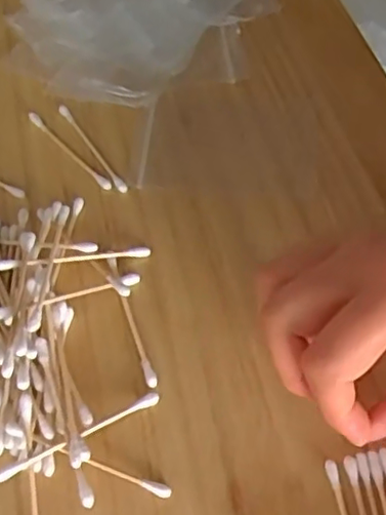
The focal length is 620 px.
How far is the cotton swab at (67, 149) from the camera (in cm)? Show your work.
Edge pixels: (29, 113), (111, 190)
True size ≈ 6.2 cm
Apparent size = √((111 - 29)² + (190 - 113)²) = 112 px
Distance = focal length × true size / apparent size = 620 × 6.2 / 112 = 34.3 cm
